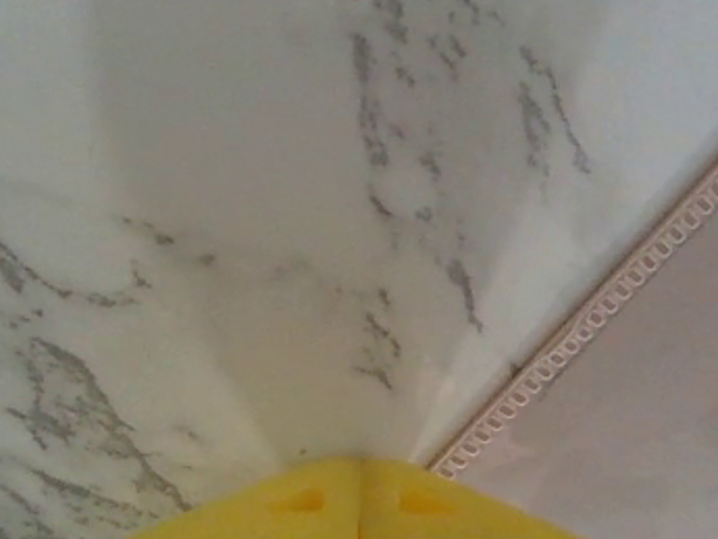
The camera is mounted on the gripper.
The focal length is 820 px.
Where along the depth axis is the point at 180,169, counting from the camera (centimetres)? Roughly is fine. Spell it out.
seven centimetres
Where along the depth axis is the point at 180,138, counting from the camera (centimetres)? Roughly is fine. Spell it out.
seven centimetres
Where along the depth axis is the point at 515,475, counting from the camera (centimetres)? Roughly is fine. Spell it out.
ten centimetres
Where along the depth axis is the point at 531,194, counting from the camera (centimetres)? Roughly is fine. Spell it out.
eight centimetres
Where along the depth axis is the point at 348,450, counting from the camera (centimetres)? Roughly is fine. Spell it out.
nine centimetres
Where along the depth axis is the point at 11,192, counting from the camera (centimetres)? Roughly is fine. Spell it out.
seven centimetres
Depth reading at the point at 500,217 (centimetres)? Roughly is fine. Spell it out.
eight centimetres
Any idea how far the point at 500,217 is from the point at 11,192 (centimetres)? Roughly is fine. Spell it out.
four centimetres
